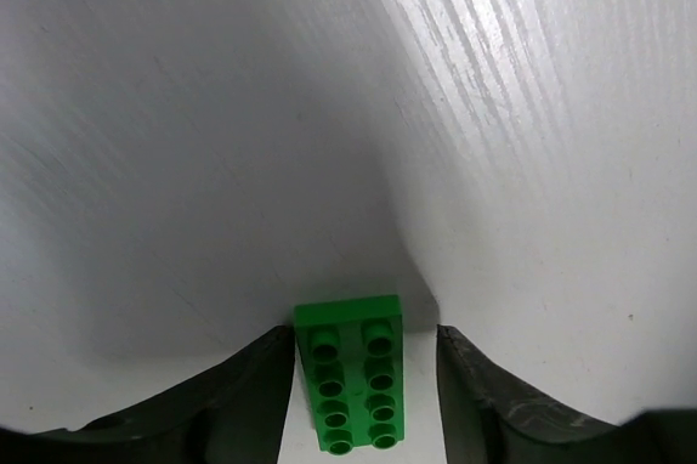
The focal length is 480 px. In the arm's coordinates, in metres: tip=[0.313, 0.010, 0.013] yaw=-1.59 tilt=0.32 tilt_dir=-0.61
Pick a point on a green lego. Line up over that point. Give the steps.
Green lego: pixel (349, 340)
Going straight down, the gripper lands at: (362, 335)
Gap right in the picture: about -0.005 m
Gap up in the picture: about 0.003 m
Picture right, in the arm's axes = (cos(yaw), sin(yaw)) = (cos(-1.59), sin(-1.59)) = (-0.019, -1.000)
Picture up, in the arm's axes = (-sin(yaw), cos(yaw)) = (1.000, -0.019)
Move = gap right * picture right + gap up * picture up = -0.005 * (-0.019, -1.000) + 0.003 * (1.000, -0.019) = (0.003, 0.005) m
Target = tip + move = (0.313, 0.010) + (0.003, 0.005) = (0.316, 0.015) m
Length of the move = sqrt(0.003^2 + 0.005^2) = 0.006 m
Lined up before the move (within 0.02 m)? 0.006 < 0.02, so yes
